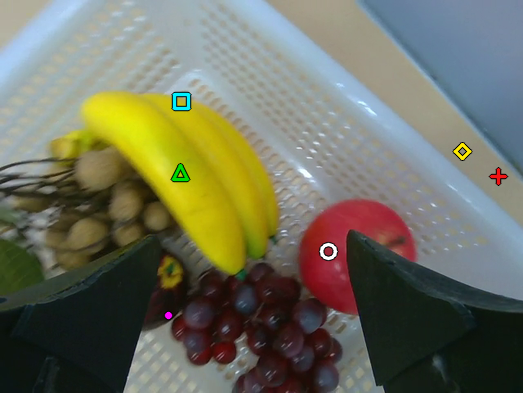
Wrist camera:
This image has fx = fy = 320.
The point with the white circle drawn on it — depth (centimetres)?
20.6 centimeters
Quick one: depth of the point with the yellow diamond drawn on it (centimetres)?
28.6 centimeters
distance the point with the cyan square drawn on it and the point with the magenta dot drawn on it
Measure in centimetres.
15.4 centimeters
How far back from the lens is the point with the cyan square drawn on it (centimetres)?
23.2 centimeters
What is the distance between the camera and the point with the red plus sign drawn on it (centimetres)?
28.1 centimeters
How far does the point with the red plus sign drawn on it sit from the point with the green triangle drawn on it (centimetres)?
27.2 centimeters
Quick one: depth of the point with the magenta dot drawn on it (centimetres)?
23.2 centimeters
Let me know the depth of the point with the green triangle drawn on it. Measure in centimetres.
18.9 centimeters
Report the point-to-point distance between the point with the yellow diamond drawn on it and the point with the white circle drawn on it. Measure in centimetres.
17.6 centimeters
